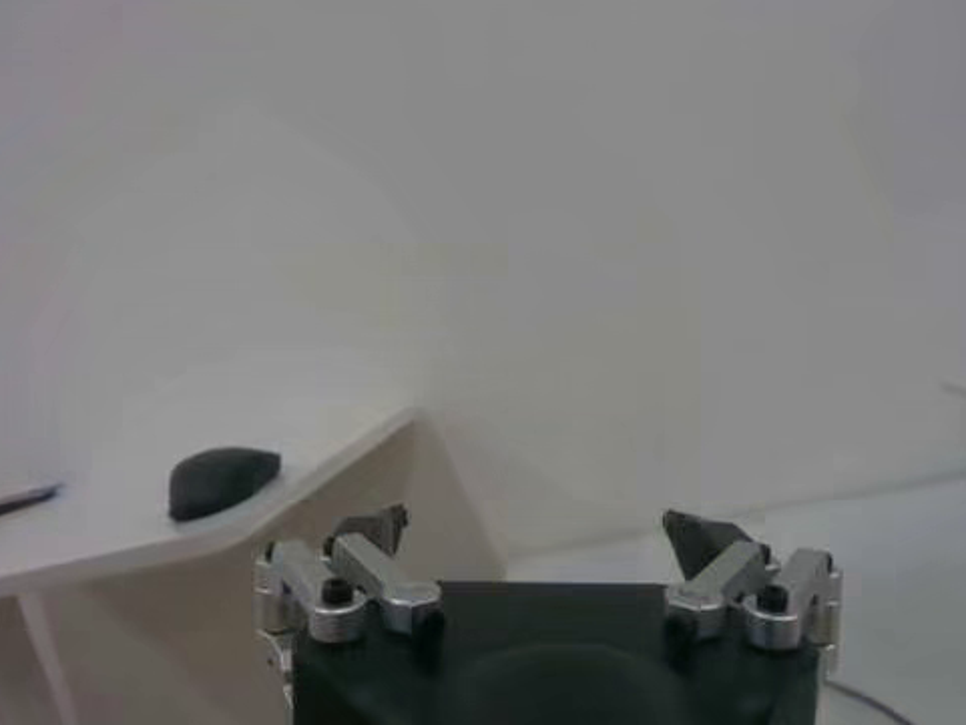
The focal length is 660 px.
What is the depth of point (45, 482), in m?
0.867
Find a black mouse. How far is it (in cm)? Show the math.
Location: (219, 476)
Edge pixels: (169, 495), (279, 458)
Apparent size = sqrt((279 - 169)**2 + (495 - 458)**2) = 116 px
True size ~ 8.7 cm
Depth = focal length * true size / apparent size = 660 * 8.7 / 116 = 49.5 cm
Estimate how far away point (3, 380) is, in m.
0.845
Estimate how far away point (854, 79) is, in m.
0.599
